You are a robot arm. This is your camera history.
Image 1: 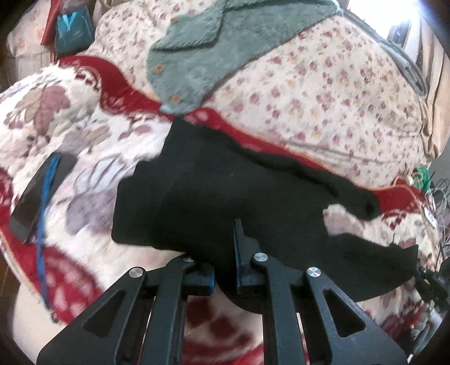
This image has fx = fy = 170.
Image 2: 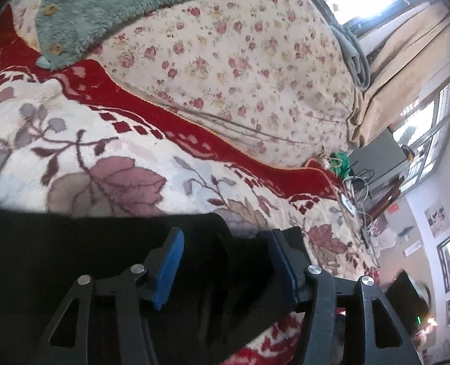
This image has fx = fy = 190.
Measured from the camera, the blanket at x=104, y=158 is 18.1 cm away.
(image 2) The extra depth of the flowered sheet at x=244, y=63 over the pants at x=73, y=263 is 32.6 cm.
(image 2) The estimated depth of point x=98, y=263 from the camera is 10.3 cm.
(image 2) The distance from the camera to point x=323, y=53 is 45.9 cm.
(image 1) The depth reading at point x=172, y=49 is 36.4 cm.
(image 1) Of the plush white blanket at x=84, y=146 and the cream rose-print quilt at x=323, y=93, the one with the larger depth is the cream rose-print quilt.
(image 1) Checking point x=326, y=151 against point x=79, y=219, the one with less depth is point x=79, y=219.
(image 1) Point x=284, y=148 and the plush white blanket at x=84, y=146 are 45.8 cm apart.
